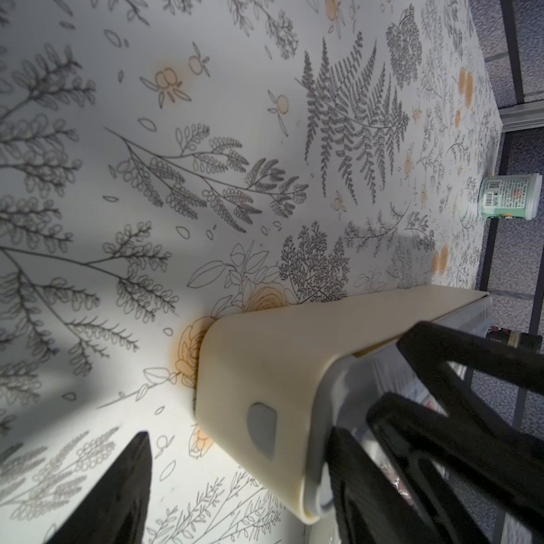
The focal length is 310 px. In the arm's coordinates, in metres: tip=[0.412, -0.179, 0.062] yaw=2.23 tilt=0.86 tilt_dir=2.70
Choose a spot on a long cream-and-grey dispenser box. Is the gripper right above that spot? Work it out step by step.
Long cream-and-grey dispenser box: pixel (268, 377)
Where the gripper would land: (167, 396)
Offset right in the picture: about 0.013 m
Offset up in the picture: about 0.017 m
Picture right, in the arm's axes = (cos(yaw), sin(yaw)) = (cos(2.23), sin(2.23)) = (-0.612, 0.790)
Picture up, in the arm's axes = (-sin(yaw), cos(yaw)) = (-0.790, -0.612)
Move = offset right * picture right + offset up * picture up = 0.013 * (-0.612, 0.790) + 0.017 * (-0.790, -0.612) = (-0.021, 0.000) m
New position = tip + move = (0.412, -0.179) + (-0.021, 0.000) = (0.391, -0.179) m
Length of the move = sqrt((-0.021)^2 + 0.000^2) = 0.021 m
Lined up (within 0.02 m)? 0.021 >= 0.02, so no
